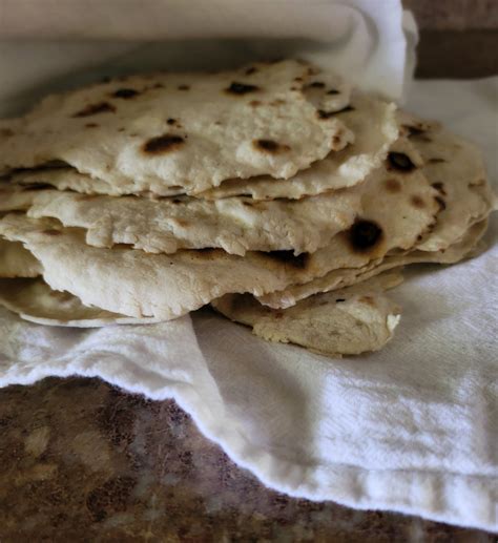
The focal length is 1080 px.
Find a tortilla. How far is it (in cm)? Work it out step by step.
Position in the image: (377, 268)
Opposite edges: (260, 301), (484, 232)
Span in pixels = sqrt((484 - 260)^2 + (301 - 232)^2) = 234 px
Real span ≈ 11.5 cm
Distance from the camera = focal length * real span / span in pixels = 1080 * 11.5 / 234 = 53.1 cm
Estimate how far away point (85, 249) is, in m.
0.49
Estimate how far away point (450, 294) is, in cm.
53.7
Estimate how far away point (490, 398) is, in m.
0.48
